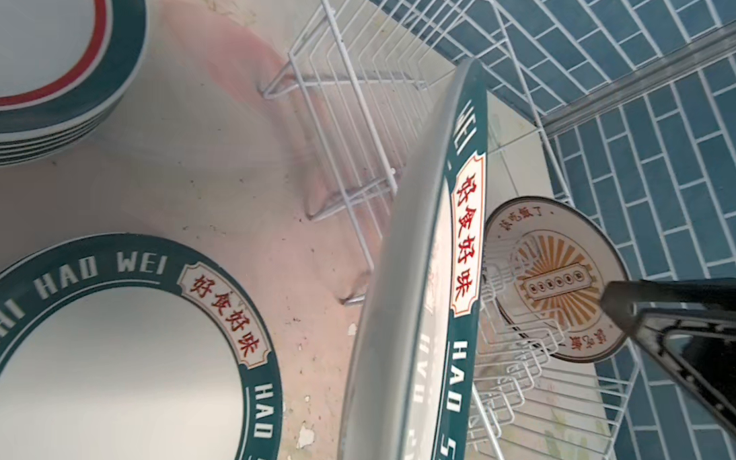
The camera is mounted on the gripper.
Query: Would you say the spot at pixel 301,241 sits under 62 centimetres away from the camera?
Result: Yes.
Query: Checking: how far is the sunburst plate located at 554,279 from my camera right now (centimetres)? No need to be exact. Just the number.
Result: 52
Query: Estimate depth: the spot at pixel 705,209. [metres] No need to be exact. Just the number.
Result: 0.74
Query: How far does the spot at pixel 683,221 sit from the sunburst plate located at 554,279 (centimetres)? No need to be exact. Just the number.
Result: 39
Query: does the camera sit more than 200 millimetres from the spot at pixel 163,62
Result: Yes.
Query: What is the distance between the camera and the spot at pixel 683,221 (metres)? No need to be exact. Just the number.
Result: 0.76
